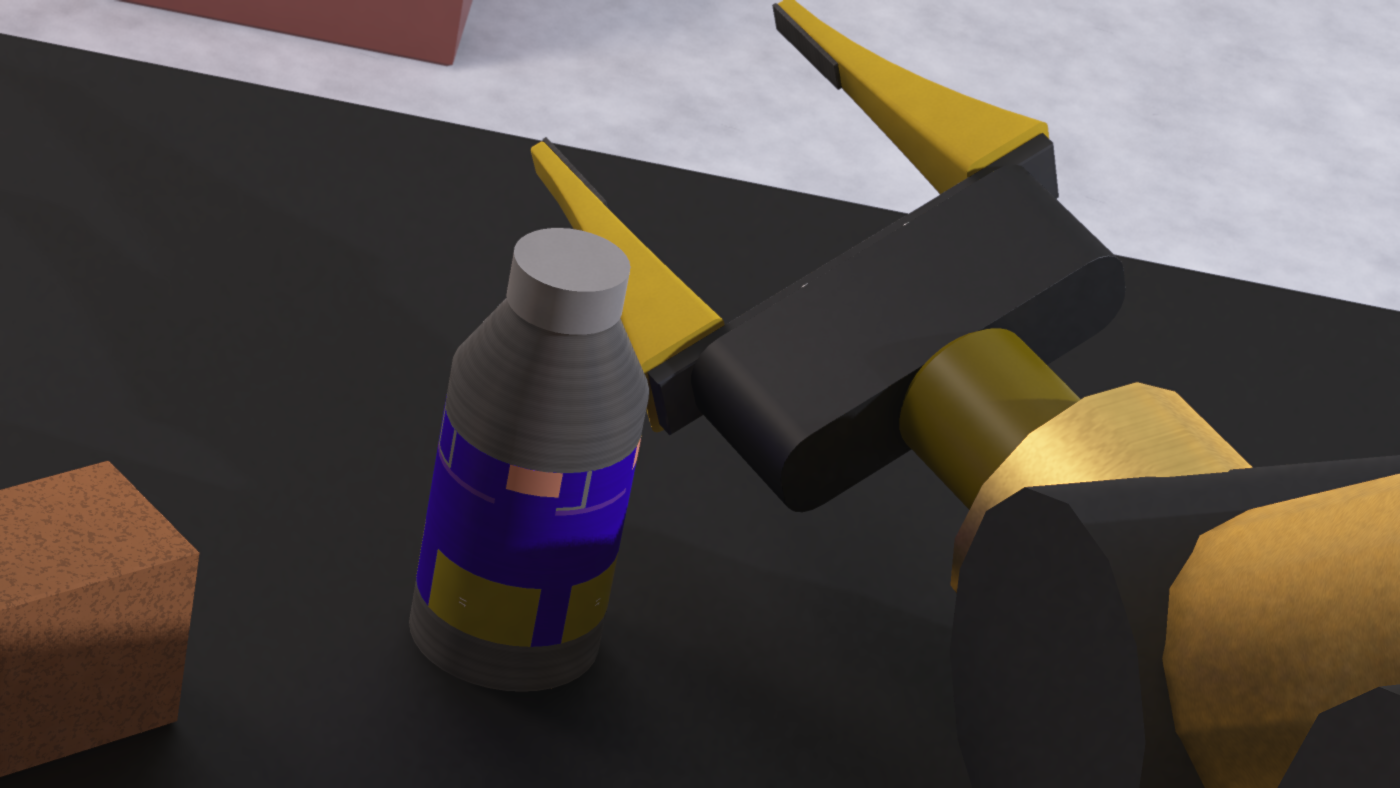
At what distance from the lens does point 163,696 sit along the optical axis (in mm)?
1093

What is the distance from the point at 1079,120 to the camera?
9.317 feet

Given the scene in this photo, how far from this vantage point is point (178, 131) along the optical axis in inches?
53.07

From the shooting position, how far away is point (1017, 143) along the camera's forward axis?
1193mm

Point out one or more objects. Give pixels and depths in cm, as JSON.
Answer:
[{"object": "bottle", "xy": [533, 473], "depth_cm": 109.9}]

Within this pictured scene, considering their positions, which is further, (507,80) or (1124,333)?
(507,80)

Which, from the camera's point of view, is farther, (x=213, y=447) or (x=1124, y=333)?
(x=1124, y=333)

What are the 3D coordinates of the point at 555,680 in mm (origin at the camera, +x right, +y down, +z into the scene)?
(-38, 76, 1141)

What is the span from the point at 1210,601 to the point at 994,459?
5.23 inches

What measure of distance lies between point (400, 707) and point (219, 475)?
0.109 meters

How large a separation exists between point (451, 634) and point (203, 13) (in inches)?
65.42

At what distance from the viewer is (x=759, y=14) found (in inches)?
113.66

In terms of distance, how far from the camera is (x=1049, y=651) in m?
1.062

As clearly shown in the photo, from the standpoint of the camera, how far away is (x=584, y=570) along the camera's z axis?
1.123 metres

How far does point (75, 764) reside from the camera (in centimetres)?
108.2

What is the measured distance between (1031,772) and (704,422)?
0.220 meters

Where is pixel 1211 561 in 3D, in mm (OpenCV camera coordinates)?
(121, 40, 1016)
